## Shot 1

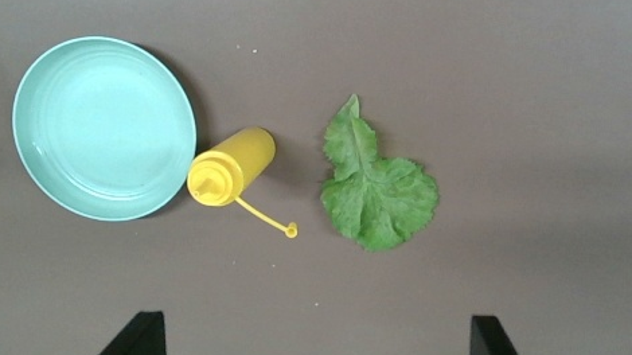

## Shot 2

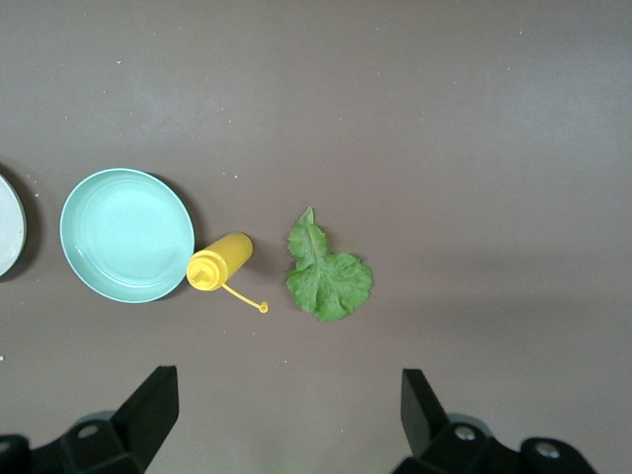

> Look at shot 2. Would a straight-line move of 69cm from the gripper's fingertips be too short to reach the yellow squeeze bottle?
Nope
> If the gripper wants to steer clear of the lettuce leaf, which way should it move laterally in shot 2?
Left
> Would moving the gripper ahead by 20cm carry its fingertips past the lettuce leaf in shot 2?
Nope
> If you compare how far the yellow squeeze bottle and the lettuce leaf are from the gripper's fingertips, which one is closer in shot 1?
The yellow squeeze bottle
